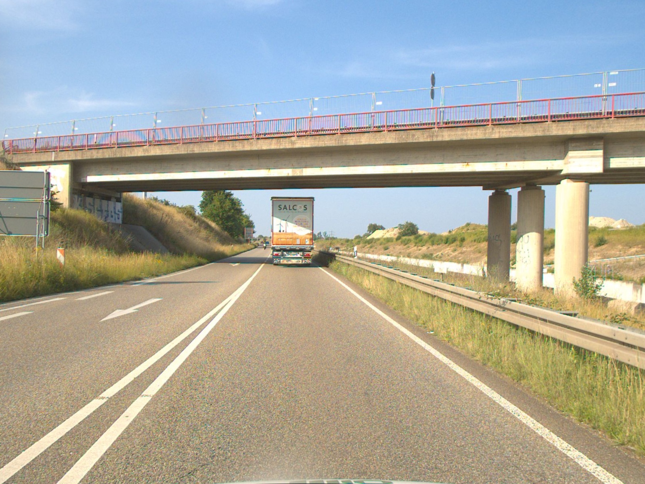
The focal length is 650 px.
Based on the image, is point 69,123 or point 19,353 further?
point 69,123

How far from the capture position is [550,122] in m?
28.3

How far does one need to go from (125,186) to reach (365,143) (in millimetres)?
19850

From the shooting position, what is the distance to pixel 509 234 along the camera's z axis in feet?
127

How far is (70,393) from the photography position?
6482mm

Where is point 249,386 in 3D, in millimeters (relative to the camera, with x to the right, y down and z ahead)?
(-779, 1476, 6949)

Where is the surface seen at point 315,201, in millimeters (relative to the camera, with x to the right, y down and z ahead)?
(-412, -2260, 38639)

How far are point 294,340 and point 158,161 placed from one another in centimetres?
3140

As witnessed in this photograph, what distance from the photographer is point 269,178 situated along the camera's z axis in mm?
38820

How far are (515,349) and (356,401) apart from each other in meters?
2.87

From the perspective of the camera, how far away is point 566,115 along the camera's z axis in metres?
27.2

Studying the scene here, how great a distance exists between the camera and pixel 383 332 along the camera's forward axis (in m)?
11.5

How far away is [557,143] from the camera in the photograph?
96.3 feet

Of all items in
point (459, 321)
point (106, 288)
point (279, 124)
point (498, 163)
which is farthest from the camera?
point (279, 124)

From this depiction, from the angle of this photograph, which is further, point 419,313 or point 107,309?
point 107,309

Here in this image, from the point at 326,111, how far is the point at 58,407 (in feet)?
94.6

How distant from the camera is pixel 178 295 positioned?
1864 cm

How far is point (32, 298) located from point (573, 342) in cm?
1488

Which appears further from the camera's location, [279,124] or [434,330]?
[279,124]

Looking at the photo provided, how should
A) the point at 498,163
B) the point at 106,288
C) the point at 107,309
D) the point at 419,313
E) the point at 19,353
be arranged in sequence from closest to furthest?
the point at 19,353 → the point at 419,313 → the point at 107,309 → the point at 106,288 → the point at 498,163

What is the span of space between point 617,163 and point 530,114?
414 centimetres

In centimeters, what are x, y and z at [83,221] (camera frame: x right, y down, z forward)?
(-1376, -112, 3715)

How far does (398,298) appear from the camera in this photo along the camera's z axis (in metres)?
15.5
